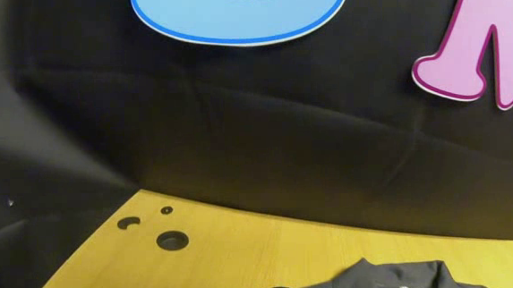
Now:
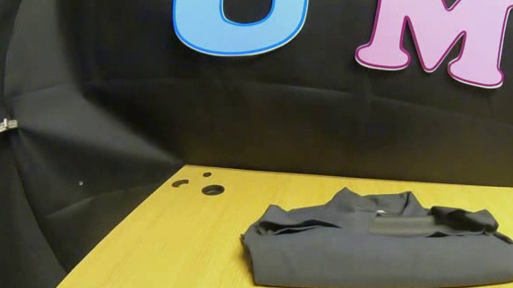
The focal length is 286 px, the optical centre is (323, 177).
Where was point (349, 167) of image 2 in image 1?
[361, 216]
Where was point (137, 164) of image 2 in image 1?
[78, 183]
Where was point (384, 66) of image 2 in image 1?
[449, 93]
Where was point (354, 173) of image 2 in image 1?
[366, 223]
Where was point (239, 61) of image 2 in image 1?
[230, 56]
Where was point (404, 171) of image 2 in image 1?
[427, 224]
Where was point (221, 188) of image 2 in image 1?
[186, 235]
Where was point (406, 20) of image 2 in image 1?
[491, 30]
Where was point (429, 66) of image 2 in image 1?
[505, 102]
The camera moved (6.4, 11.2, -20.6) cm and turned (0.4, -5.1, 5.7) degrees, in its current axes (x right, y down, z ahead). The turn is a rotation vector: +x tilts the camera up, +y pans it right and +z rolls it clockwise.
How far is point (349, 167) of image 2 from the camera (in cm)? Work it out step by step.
Same point in image 1: (361, 216)
Lens distortion: too large to triangulate
Depth ~ 72.7 cm
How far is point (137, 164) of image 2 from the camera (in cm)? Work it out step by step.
Same point in image 1: (78, 183)
Lens distortion: too large to triangulate
Depth ~ 67.7 cm
